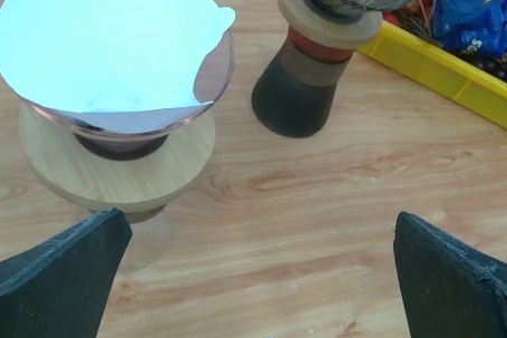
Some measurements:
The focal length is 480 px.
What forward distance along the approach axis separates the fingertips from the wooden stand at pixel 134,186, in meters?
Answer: About 0.09 m along the axis.
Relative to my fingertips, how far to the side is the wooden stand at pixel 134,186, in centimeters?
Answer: I'd say 7 cm left.
